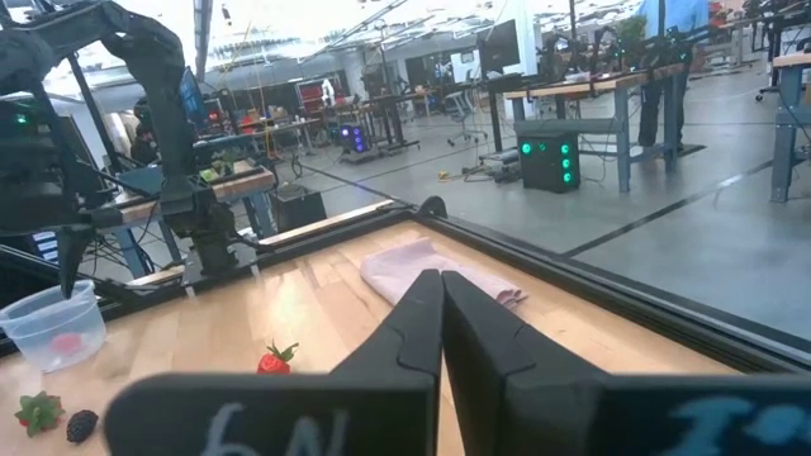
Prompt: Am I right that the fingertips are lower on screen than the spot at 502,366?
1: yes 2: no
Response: 2

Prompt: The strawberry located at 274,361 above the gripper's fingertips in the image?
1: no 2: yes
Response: 1

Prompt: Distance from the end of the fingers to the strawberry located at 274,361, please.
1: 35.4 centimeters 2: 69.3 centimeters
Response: 1

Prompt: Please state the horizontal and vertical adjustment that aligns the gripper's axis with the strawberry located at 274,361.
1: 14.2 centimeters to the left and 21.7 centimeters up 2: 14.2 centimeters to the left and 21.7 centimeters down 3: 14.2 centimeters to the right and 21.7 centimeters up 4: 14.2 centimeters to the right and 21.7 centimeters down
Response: 2

